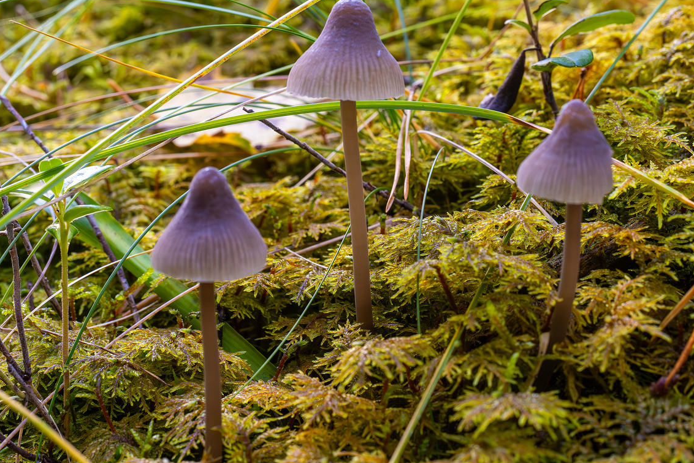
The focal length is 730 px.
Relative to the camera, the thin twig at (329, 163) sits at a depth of 155 millimeters.
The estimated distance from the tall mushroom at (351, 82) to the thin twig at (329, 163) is 38 millimeters.
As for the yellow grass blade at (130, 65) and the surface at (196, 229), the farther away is the yellow grass blade at (130, 65).
